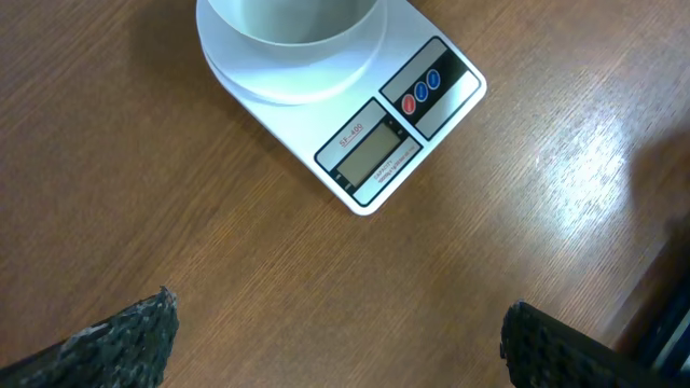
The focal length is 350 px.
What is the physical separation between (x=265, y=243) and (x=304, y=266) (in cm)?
3.6

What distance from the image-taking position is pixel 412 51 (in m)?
0.277

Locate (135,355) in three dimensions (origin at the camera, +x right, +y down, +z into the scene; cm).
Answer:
(-4.7, 3.6, 7.7)

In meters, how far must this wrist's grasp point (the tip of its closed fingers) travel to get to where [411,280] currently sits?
0.190

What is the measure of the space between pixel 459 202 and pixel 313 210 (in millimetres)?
119

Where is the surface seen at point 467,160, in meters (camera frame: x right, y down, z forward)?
(0.101, -0.029, 0.289)

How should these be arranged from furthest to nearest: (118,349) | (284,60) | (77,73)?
(77,73) → (284,60) → (118,349)

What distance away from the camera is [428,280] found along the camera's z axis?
0.275 meters

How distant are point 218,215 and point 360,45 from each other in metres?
0.170

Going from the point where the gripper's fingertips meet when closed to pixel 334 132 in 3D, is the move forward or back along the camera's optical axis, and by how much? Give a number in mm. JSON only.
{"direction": "forward", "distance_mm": 170}

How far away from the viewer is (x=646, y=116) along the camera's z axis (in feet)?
0.985

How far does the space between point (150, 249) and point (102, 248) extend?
1.45 inches

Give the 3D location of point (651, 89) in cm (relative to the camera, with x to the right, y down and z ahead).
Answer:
(26.9, -9.2, 30.4)

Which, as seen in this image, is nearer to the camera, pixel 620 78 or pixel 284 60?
pixel 284 60

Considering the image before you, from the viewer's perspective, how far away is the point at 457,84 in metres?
0.280

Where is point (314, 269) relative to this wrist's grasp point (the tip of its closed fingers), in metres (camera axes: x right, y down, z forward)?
(-0.023, 0.025, 0.178)

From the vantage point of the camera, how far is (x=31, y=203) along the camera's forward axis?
0.273 metres

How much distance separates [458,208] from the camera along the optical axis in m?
0.283

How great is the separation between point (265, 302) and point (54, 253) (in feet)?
0.552

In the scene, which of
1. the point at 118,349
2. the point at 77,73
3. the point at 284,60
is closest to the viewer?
the point at 118,349

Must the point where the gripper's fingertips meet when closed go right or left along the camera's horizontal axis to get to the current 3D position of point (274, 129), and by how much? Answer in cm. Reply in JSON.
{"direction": "left", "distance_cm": 5.2}

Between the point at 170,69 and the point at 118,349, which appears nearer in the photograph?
the point at 118,349

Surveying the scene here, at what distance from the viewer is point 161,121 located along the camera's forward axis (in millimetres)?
285

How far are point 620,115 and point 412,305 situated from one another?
243 millimetres

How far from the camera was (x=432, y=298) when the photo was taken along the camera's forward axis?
273 millimetres

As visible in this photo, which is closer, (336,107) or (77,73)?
(336,107)

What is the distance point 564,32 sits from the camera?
1.011 feet
